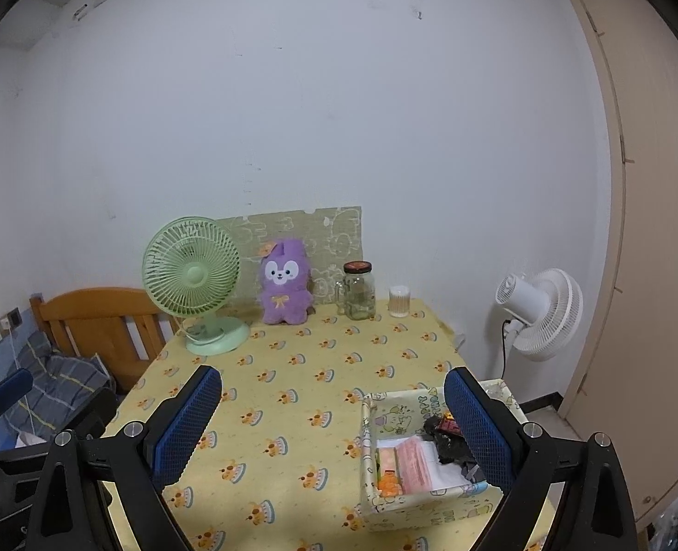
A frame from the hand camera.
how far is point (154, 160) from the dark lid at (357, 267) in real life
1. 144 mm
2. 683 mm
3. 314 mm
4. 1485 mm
2
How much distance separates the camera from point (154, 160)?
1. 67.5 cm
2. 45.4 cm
1
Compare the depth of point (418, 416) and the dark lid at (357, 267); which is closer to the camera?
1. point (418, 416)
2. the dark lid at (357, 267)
1
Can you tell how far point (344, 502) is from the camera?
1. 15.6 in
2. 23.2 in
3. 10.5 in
3
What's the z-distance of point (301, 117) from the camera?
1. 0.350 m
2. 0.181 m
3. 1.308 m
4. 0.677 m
4
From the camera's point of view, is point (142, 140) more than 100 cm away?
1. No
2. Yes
1
